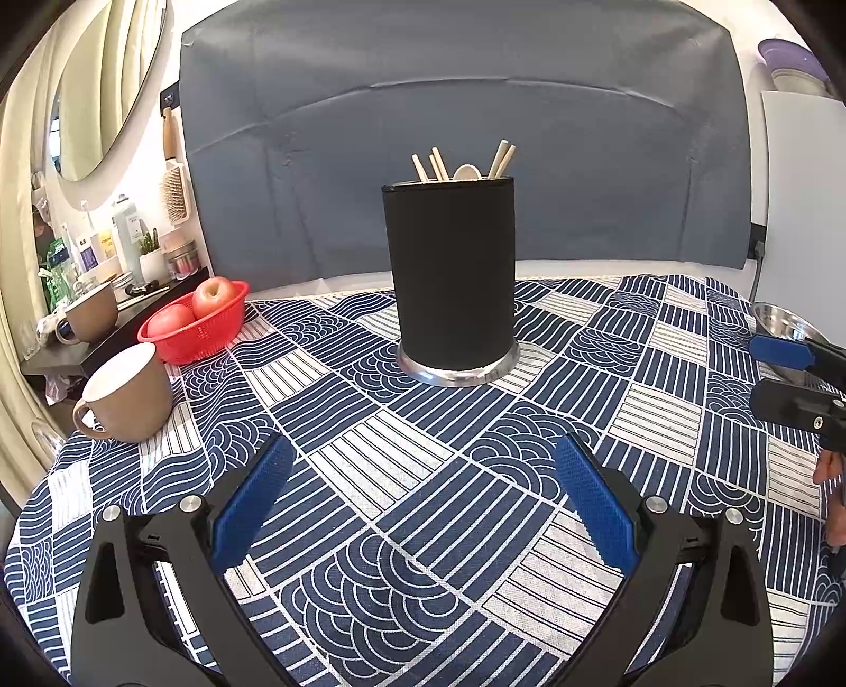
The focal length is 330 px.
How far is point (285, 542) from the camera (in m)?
0.152
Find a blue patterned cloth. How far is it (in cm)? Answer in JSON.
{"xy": [423, 528], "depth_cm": 15.9}
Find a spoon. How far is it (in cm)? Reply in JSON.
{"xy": [466, 172], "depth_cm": 26.5}
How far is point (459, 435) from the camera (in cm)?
21.9
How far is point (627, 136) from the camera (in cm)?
37.8
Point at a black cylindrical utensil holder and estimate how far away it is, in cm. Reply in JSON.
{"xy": [450, 275], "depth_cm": 22.9}
